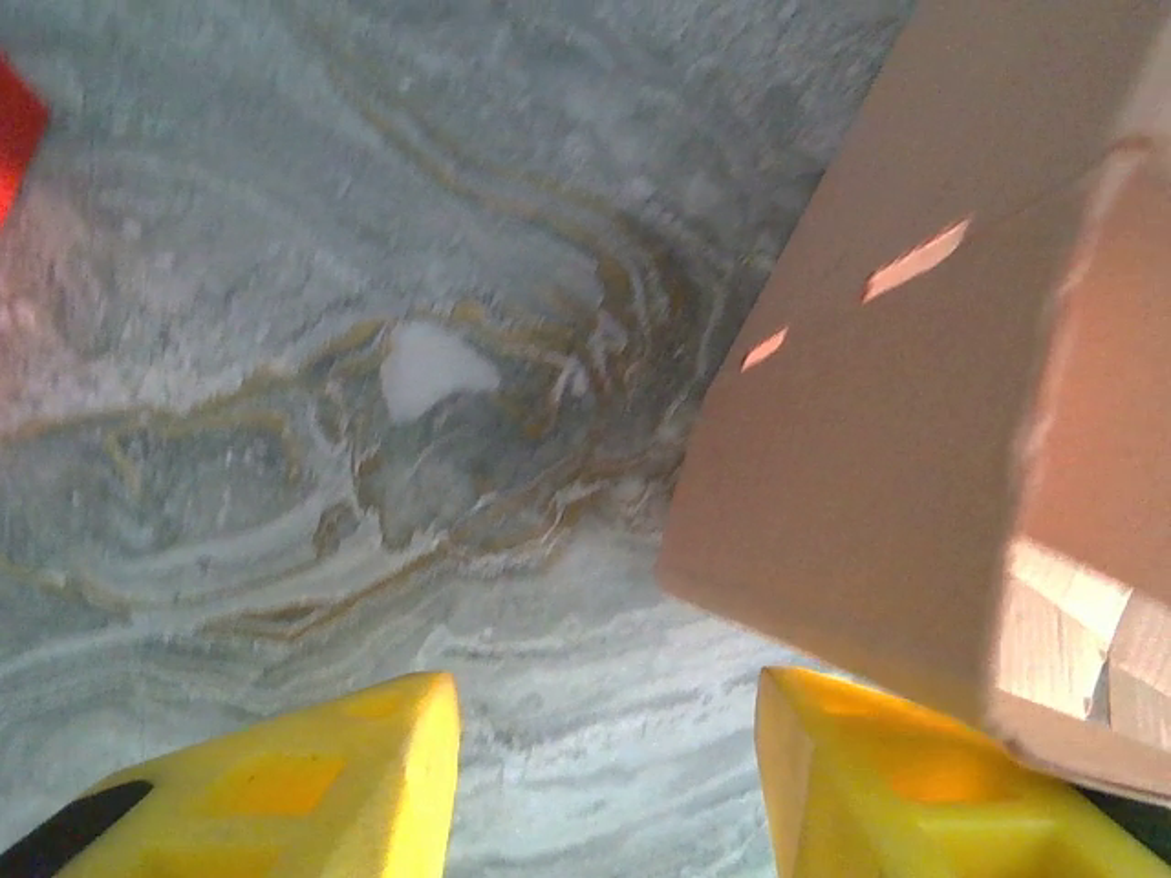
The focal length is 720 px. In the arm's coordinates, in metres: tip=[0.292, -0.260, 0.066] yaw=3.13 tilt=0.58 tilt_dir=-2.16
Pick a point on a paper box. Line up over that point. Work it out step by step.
Paper box: pixel (924, 492)
Where the gripper would land: (516, 627)
Error right in the picture ≈ 0.019 m
Error up in the picture ≈ 0.029 m
Picture right, in the arm's axes = (cos(yaw), sin(yaw)) = (cos(3.13), sin(3.13)) = (-1.000, 0.012)
Picture up, in the arm's axes = (-sin(yaw), cos(yaw)) = (-0.012, -1.000)
Move = error right × picture right + error up × picture up = 0.019 × (-1.000, 0.012) + 0.029 × (-0.012, -1.000) = (-0.019, -0.029) m
Goal = tip + move = (0.292, -0.260) + (-0.019, -0.029) = (0.273, -0.289) m
Distance to move = √((-0.019)² + (-0.029)²) = 0.035 m
Lined up before moving (within 0.02 m)? 0.035 ≥ 0.02, so no
